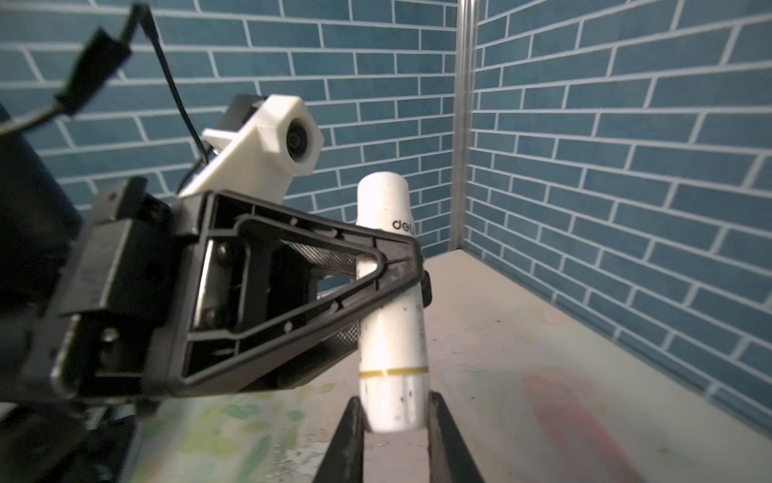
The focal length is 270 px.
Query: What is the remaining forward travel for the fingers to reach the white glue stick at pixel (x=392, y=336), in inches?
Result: about 0.3in
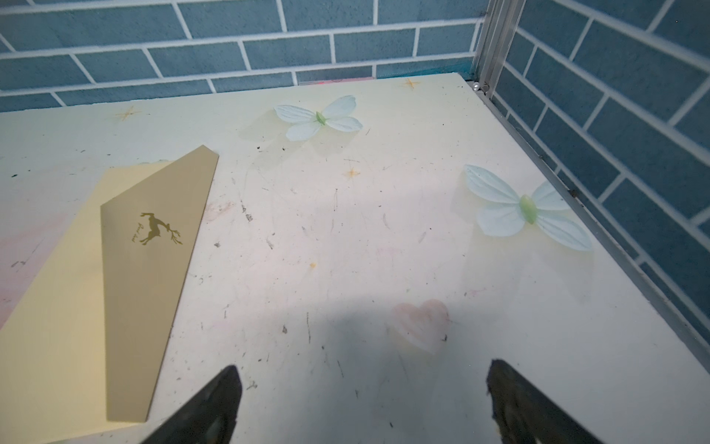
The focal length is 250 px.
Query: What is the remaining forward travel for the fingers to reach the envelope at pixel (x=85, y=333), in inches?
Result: about 2.3in
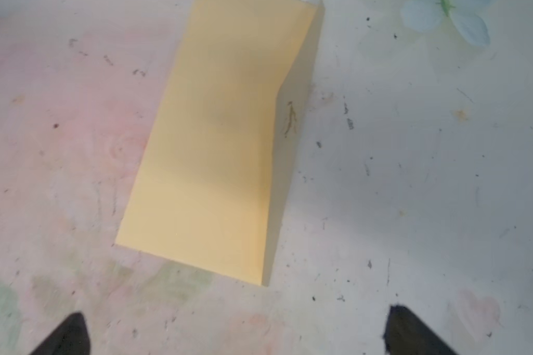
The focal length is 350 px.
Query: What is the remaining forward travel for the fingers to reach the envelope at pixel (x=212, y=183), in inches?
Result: about 6.1in
